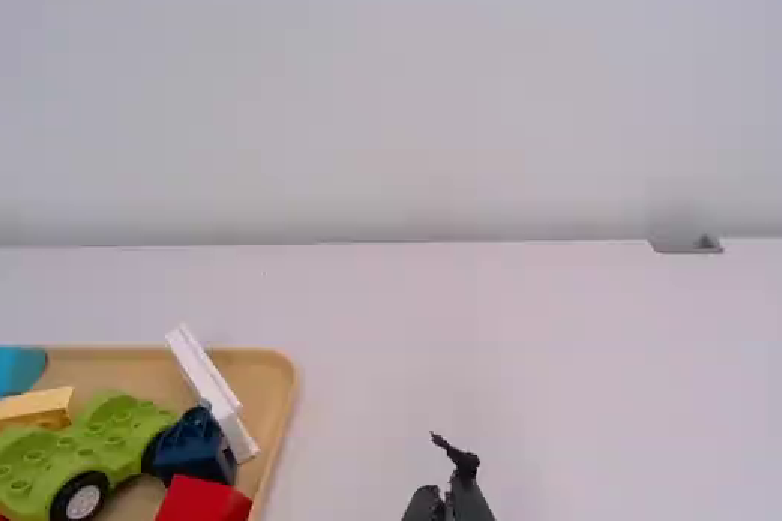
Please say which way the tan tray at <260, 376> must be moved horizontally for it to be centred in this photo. Right.
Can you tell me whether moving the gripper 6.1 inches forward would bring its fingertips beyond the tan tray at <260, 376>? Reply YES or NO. NO.
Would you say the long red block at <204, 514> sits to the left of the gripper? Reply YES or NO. YES.
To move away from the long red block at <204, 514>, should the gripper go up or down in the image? Up.
